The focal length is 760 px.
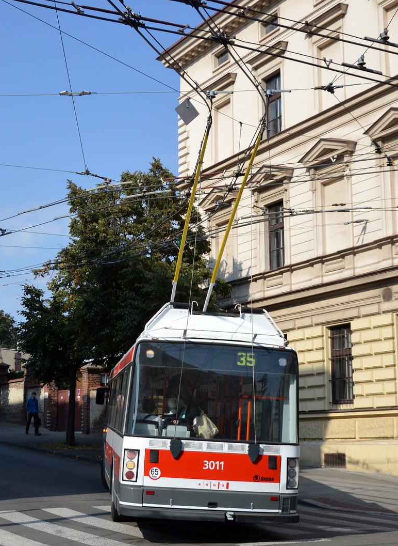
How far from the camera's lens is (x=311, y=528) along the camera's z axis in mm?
11744

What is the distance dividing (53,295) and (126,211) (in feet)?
15.7

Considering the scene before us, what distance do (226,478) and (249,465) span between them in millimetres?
340

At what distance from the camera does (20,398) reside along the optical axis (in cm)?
4116

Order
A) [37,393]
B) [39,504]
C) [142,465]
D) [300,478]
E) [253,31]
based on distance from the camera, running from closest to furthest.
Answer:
[142,465] → [39,504] → [300,478] → [253,31] → [37,393]

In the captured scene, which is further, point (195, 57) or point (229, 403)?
point (195, 57)

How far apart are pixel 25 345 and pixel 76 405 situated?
9.03 meters

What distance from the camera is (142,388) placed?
9.87 metres

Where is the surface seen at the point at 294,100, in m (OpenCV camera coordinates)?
(3.02, -5.41, 23.91)

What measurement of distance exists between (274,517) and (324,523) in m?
3.24

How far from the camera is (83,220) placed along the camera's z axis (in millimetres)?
23472

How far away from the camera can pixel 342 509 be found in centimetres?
1426

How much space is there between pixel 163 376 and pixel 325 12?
633 inches

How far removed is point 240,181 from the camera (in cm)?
2579

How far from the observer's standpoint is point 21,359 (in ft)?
101

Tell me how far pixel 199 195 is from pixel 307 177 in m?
5.44

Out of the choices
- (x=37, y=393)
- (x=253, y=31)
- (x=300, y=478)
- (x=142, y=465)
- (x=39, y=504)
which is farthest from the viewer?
(x=37, y=393)

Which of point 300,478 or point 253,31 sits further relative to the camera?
point 253,31

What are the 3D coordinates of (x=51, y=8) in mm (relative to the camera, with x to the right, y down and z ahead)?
(-1863, -3329, 9578)

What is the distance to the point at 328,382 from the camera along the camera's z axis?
2178 centimetres

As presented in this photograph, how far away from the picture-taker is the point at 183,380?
9.91 m

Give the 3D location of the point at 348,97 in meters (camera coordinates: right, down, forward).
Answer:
(4.24, -4.96, 21.47)
